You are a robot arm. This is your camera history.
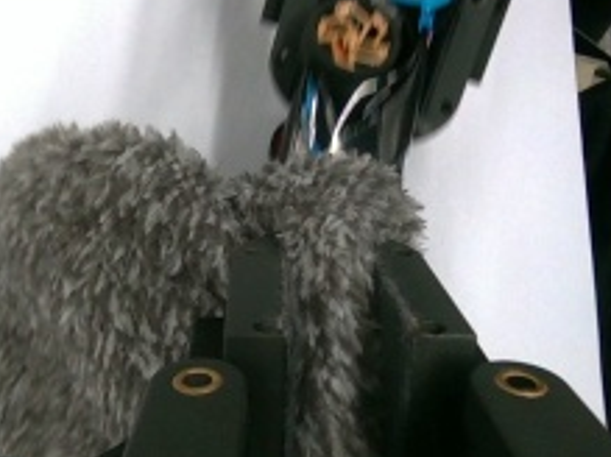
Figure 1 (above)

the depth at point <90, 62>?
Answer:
19.4cm.
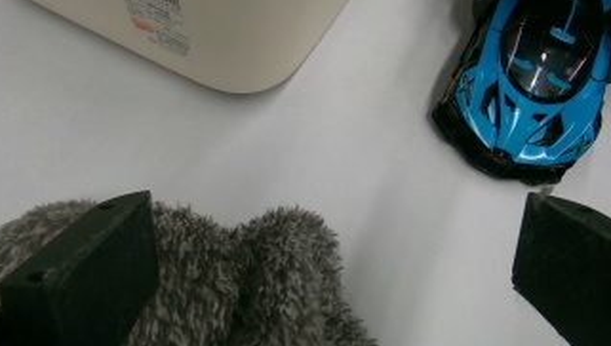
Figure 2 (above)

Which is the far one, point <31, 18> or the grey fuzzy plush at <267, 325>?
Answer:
Point <31, 18>.
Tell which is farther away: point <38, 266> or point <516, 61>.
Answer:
Point <516, 61>.
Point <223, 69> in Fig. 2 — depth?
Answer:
17.1cm.
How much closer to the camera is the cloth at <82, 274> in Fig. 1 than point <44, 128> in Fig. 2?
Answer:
8.0cm.
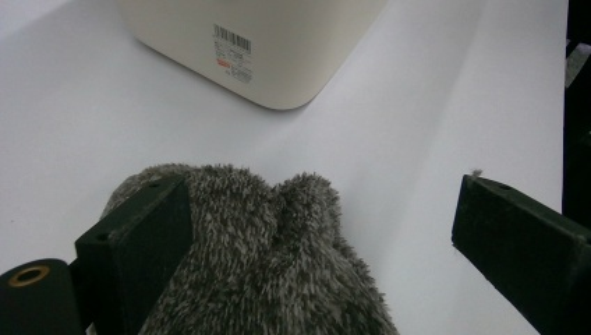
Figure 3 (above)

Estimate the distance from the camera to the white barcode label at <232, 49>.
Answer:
18.1cm.
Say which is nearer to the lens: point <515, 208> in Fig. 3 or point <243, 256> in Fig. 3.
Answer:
Point <515, 208> in Fig. 3.
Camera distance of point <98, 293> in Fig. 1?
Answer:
9.9cm.
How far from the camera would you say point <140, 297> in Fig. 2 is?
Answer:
8.8cm.
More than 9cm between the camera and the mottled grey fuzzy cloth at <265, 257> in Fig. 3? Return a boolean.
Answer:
True
